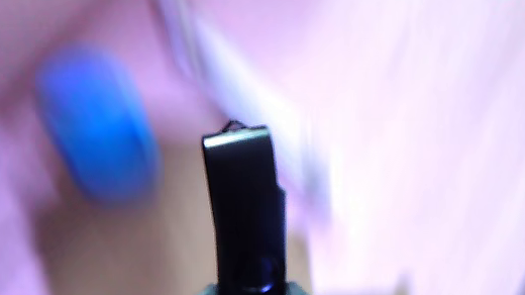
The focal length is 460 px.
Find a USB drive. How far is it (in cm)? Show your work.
Pixel: (245, 243)
Endpoints: (216, 246), (285, 239)
Span in the image = sqrt((285 - 216)**2 + (246 - 239)**2) = 69 px
Physical span ~ 1.8 cm
Depth = focal length * physical span / span in the image = 460 * 1.8 / 69 = 12.0 cm
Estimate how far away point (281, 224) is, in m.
0.11
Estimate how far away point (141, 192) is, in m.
0.22
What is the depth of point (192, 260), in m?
0.21
